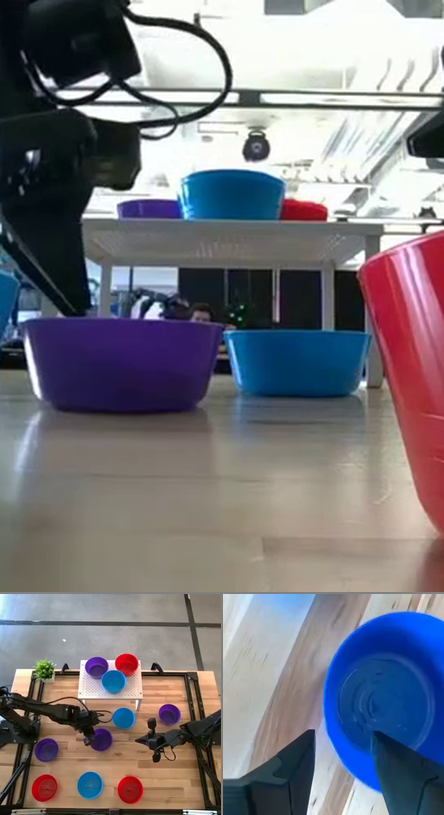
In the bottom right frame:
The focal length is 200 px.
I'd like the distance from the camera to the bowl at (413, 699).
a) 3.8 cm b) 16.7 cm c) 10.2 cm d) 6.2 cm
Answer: b
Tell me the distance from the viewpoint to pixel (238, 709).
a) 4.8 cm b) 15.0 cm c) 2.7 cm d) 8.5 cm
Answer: b
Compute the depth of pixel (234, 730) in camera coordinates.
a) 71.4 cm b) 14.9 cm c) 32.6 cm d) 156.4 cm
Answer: b
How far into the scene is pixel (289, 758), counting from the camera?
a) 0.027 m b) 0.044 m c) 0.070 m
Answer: c
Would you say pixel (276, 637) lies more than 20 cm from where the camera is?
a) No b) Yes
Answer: a
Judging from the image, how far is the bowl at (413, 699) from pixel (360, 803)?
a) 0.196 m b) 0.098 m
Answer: b
